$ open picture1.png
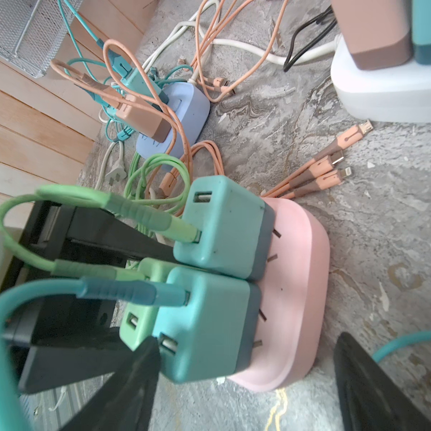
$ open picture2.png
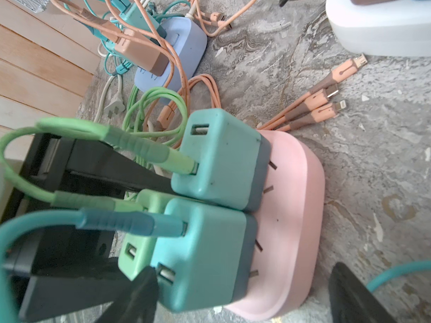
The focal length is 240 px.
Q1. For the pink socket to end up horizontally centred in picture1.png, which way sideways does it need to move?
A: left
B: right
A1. A

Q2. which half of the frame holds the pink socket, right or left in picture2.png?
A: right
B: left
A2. A

